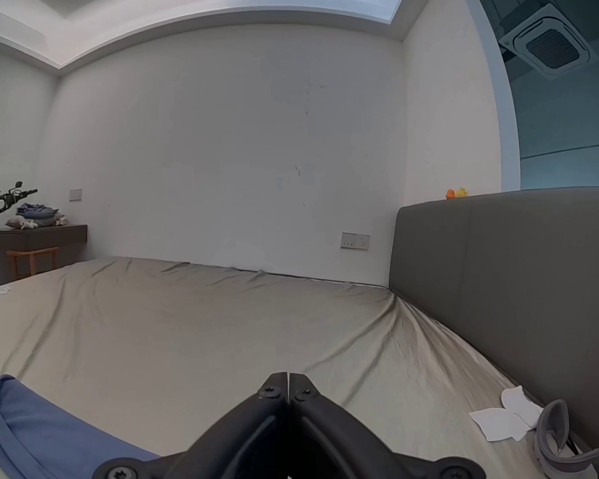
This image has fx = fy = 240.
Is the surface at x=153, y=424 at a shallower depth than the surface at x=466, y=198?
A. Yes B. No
A
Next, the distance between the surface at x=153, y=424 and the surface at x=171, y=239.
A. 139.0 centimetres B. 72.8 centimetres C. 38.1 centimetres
A
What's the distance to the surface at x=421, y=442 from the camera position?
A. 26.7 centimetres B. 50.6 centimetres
A
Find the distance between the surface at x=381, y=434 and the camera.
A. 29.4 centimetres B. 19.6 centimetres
A
